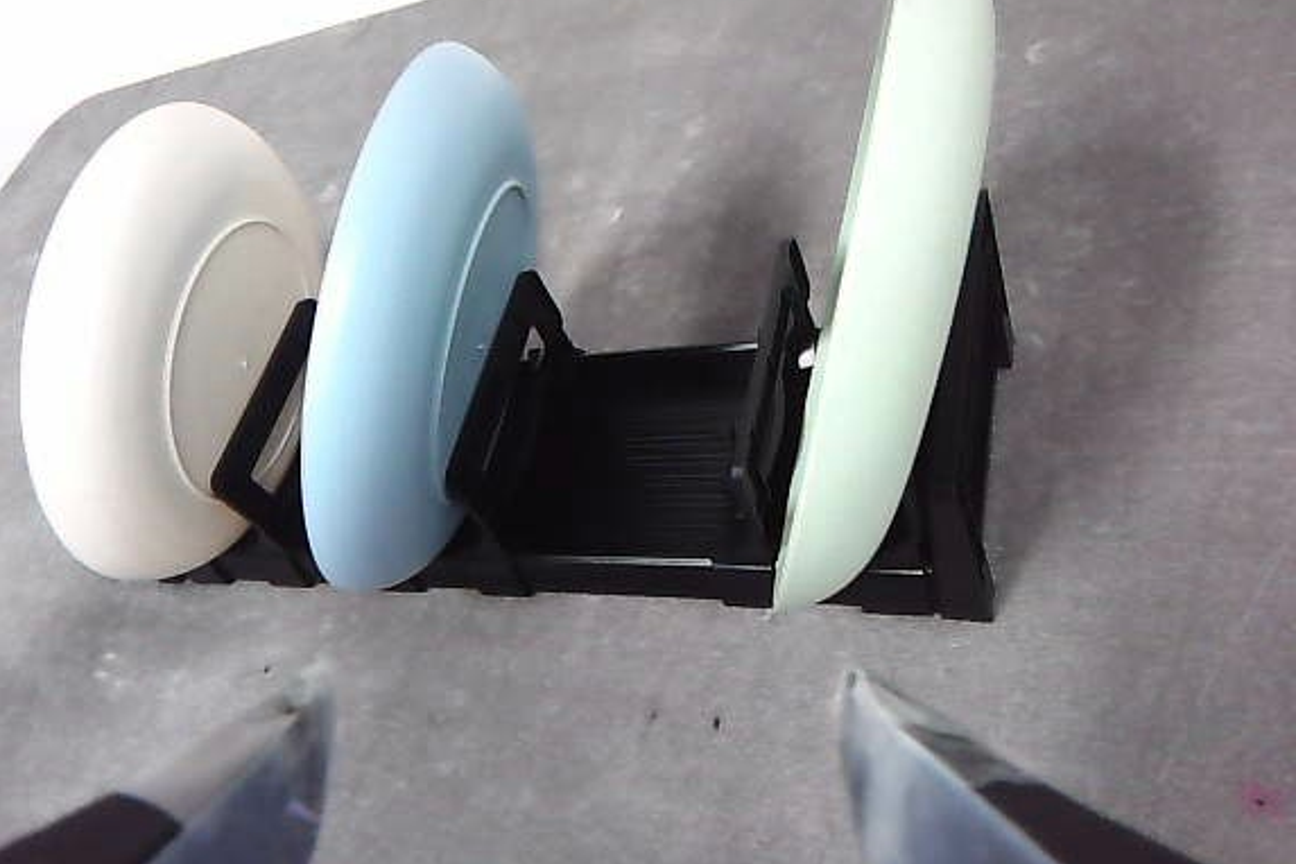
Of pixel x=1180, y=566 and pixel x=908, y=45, pixel x=908, y=45 is higher.
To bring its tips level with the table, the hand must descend 21 cm.
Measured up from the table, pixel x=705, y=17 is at 0 cm.
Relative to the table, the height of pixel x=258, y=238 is 12 cm.
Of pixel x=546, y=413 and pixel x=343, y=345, pixel x=546, y=413 is lower.
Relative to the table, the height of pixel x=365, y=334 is 16 cm.
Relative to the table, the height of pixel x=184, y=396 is 11 cm.
